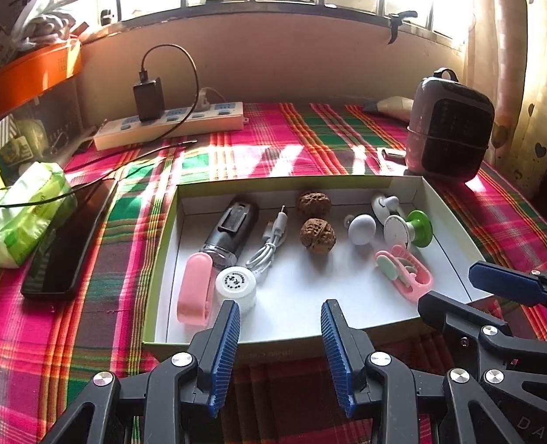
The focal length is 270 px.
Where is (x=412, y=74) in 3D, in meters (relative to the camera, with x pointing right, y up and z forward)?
(0.323, 0.356, 0.511)

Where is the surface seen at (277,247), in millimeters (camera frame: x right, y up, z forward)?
(3, -20, 216)

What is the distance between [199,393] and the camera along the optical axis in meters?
0.065

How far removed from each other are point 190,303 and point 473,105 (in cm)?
35.0

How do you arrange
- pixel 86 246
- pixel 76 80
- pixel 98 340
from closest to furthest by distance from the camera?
pixel 98 340, pixel 86 246, pixel 76 80

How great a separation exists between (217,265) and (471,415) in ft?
0.566

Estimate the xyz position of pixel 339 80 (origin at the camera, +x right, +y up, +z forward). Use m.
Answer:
(0.140, 0.308, 0.516)

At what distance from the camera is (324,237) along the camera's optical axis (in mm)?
198

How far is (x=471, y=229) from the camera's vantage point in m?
0.242

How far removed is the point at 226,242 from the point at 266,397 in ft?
0.356

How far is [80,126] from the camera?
0.449m

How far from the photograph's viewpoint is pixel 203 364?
0.241 ft

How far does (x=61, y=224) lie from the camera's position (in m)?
0.233

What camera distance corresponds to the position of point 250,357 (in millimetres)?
135

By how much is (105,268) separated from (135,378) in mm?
164

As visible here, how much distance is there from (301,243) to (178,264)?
9.9 centimetres

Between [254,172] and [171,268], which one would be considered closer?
[171,268]

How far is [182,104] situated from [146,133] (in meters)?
0.171

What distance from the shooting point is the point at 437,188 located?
0.964ft

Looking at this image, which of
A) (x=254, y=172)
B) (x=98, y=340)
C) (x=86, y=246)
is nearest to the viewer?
(x=98, y=340)

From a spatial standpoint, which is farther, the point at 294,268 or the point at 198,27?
the point at 198,27

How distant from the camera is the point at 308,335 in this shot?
12.4 cm

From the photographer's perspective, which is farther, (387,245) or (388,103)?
(388,103)
